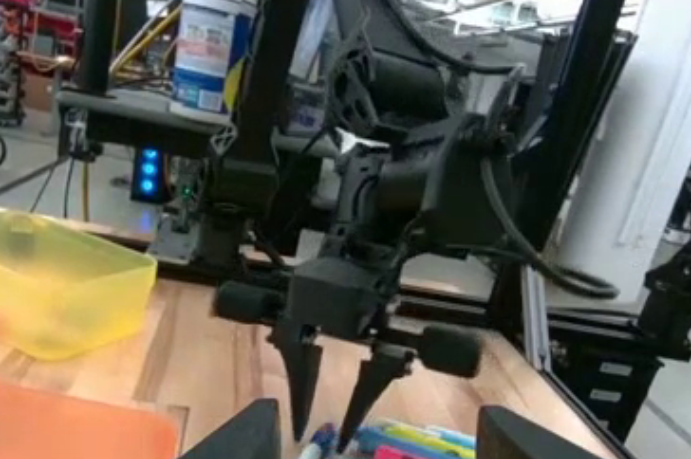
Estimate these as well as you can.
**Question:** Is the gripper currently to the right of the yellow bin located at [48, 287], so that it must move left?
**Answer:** yes

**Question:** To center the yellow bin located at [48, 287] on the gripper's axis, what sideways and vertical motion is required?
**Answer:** Left: 22.2cm; down: 7.6cm.

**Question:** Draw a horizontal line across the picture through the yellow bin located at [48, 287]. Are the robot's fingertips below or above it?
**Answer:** Below.

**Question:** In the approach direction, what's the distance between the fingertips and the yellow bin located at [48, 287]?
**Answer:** Approximately 34.3cm.

